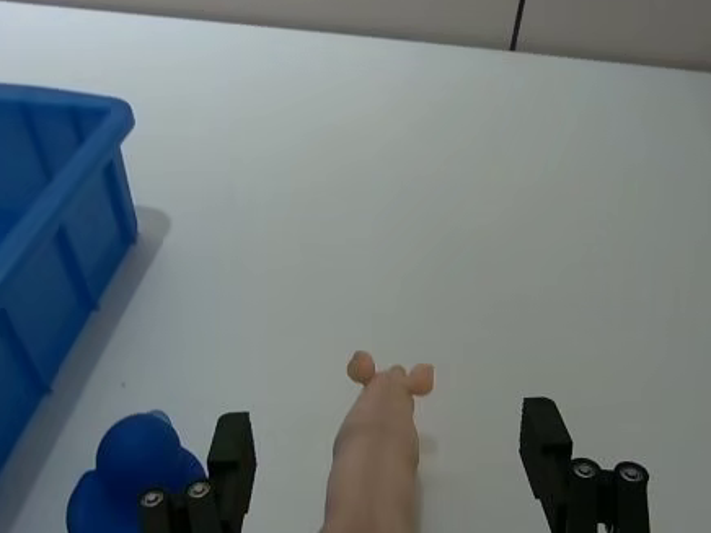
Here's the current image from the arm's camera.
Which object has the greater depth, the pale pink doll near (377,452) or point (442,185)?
point (442,185)
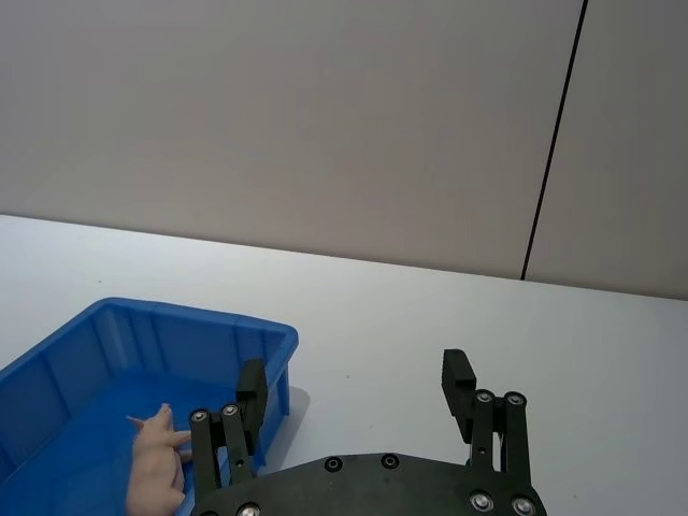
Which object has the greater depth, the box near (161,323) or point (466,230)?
point (466,230)
